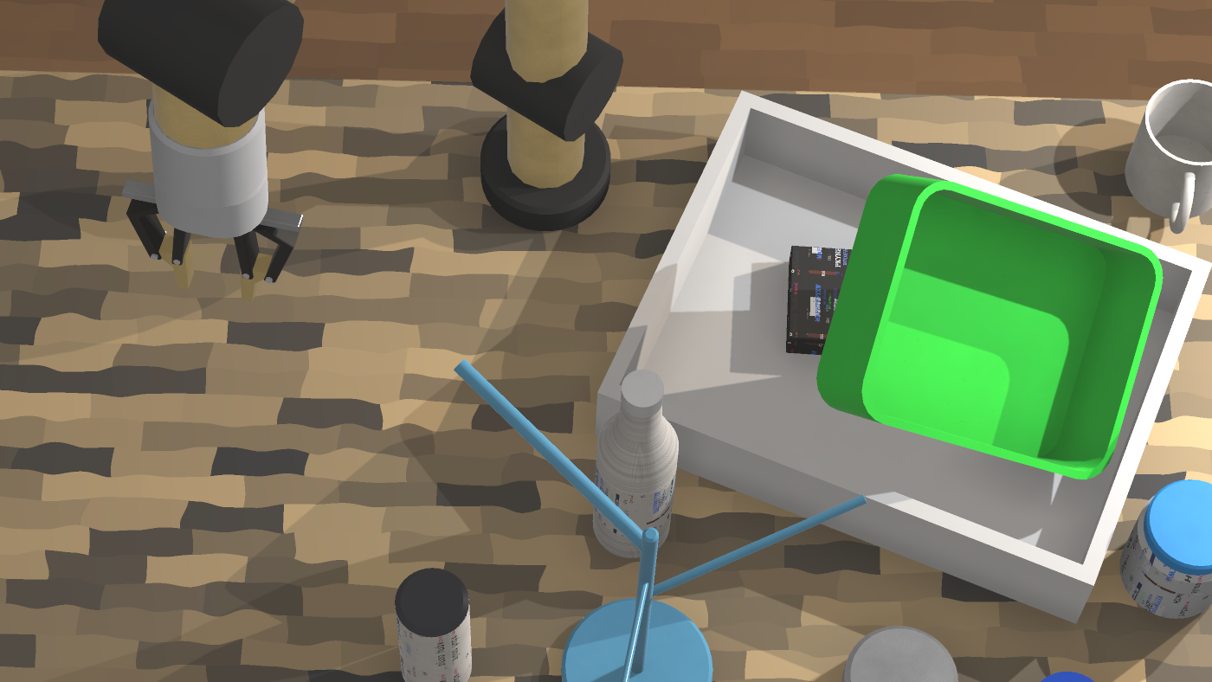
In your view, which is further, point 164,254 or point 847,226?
point 847,226

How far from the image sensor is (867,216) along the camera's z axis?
2095mm

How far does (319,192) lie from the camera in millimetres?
2301

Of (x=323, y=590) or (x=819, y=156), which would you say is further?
(x=819, y=156)

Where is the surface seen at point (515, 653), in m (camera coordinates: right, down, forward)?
(-0.068, 0.236, 2.117)

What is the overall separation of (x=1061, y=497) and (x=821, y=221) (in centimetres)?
30.4

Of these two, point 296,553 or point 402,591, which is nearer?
point 402,591

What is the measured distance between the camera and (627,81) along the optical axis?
3.383m

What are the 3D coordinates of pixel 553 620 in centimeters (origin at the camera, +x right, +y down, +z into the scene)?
(-4.0, 21.3, 213.0)

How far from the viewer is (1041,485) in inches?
86.26

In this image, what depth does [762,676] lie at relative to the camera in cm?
211.4

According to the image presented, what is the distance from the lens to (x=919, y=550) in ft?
7.032

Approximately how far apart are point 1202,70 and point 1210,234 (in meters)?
1.156

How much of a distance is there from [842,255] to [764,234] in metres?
0.074

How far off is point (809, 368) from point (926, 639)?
0.845ft

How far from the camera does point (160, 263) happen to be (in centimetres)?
226.6

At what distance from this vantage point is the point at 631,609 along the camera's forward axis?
6.959 feet
